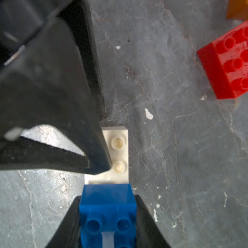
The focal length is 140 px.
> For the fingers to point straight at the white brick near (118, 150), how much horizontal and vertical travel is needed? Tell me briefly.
Approximately 0.7 cm to the right and 3.0 cm up.
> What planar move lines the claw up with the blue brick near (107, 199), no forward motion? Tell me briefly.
0.0 cm to the left and 1.5 cm up, roughly.
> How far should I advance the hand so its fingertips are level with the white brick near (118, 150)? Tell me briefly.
Something like 1.5 cm.
